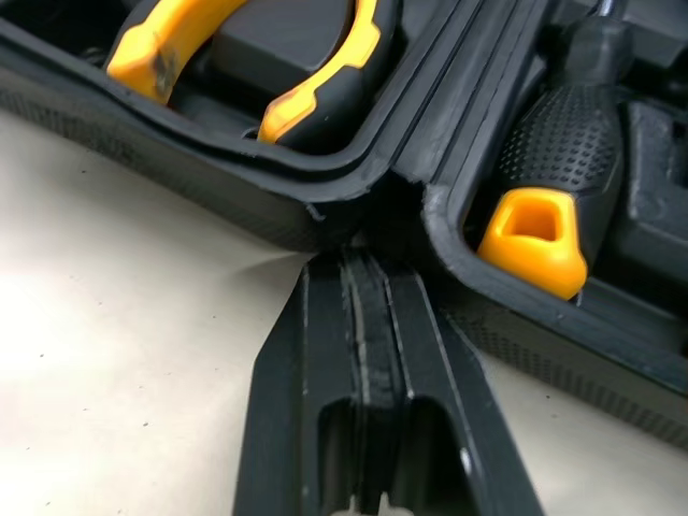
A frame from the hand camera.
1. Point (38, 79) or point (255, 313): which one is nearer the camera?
point (38, 79)
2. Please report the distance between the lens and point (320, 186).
69 mm
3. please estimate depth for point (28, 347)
86 mm
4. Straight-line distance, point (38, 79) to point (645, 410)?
122 mm
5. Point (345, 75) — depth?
86 mm
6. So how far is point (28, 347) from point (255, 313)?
46 mm
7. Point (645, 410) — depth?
73 mm
